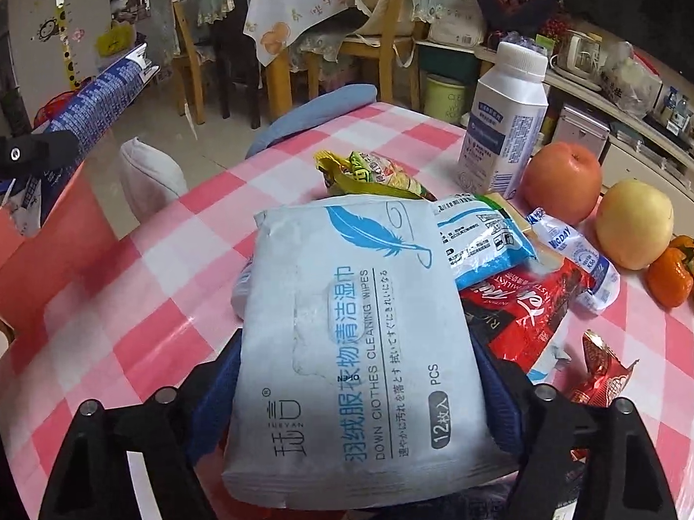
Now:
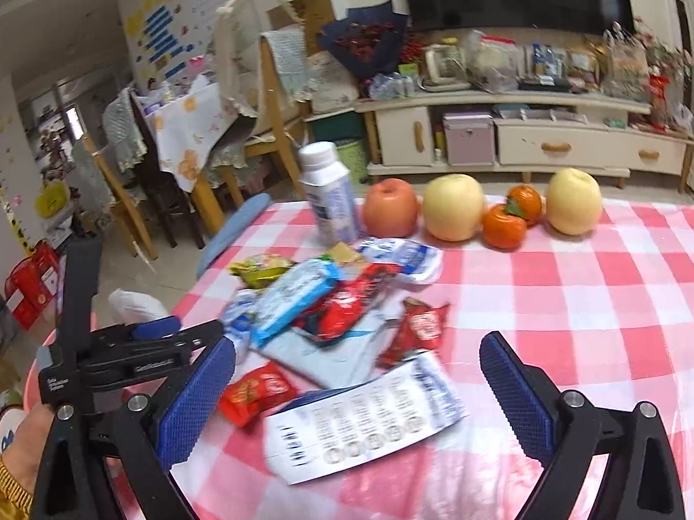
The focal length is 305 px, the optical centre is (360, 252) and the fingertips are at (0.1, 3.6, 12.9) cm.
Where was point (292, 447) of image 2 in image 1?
out of view
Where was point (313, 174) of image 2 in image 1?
[511, 81]
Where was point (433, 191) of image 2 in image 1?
[636, 193]
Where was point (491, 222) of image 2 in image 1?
[669, 267]
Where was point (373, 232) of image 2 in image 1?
[540, 202]
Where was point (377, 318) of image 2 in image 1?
[551, 352]
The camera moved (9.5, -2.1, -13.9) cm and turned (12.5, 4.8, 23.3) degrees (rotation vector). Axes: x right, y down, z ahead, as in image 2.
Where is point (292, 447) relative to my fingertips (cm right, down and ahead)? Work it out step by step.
Match in image 1: out of view, so can't triangulate
Depth ~ 17.4 cm
Right of the camera ~ -4.6 cm
Down from the camera ~ 13.4 cm
From the fingertips = (right, down, depth) - fingertips = (-4.6, 13.4, 17.4) - (0.1, 3.6, 12.9) = (-4.7, 9.8, 4.5) cm
Between the fingers? no
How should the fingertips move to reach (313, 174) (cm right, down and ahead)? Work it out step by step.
Match in image 1: (511, 81)
Lens distortion: too large to triangulate
Depth ~ 34.1 cm
Right of the camera ~ -5.4 cm
Down from the camera ~ -9.0 cm
From the fingertips = (right, down, depth) - fingertips = (-5.4, -9.0, 34.1) - (0.1, 3.6, 12.9) = (-5.5, -12.6, 21.2) cm
Between the fingers? no
